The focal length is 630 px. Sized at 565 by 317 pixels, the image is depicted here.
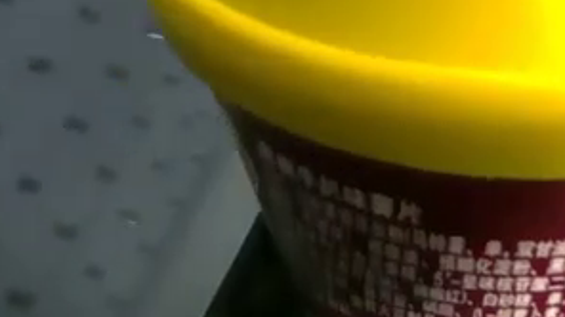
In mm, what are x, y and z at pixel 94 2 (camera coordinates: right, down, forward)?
(-57, -49, 213)

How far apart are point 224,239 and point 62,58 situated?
10.9cm

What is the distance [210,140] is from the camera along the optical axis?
0.300 metres

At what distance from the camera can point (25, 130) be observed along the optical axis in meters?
0.194

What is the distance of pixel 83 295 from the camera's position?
226 mm

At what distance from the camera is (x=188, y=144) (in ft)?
0.920

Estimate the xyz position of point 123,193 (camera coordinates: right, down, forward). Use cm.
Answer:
(-5.6, 1.3, 24.2)

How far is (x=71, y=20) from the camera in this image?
205 millimetres

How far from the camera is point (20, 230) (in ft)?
0.649

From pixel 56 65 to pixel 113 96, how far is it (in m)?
0.029

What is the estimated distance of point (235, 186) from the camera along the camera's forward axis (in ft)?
0.989

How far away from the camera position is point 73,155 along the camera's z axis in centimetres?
21.5

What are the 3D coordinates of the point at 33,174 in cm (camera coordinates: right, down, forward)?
(-7.1, 0.5, 20.0)

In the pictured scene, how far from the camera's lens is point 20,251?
0.199 meters
